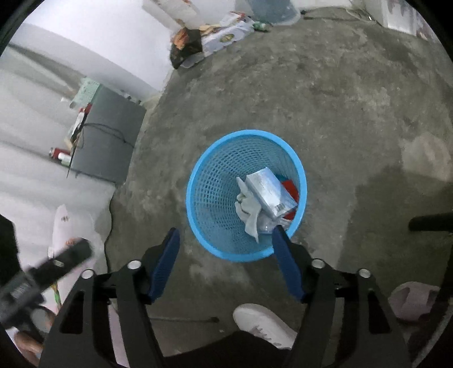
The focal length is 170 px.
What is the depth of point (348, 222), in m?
0.360
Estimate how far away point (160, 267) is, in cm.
7.8
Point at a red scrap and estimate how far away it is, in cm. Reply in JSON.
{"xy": [291, 189], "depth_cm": 42.5}
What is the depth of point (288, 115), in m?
0.514
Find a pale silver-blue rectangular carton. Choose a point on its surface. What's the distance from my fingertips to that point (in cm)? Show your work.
Where the fingertips would meet: pixel (225, 235), depth: about 12.9 cm
Pale silver-blue rectangular carton: pixel (269, 189), depth: about 40.8 cm
Forward = object depth - fingertip depth = 40.8 - 12.9 = 27.9 cm
Right of the fingertips: about 10.6 cm
Down from the fingertips: about -3.0 cm
Straight-line distance = sqrt(forward^2 + right^2 + down^2) = sqrt(27.9^2 + 10.6^2 + (-3.0)^2) = 30.0 cm
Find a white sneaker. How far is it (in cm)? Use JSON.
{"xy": [263, 322], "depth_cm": 37.0}
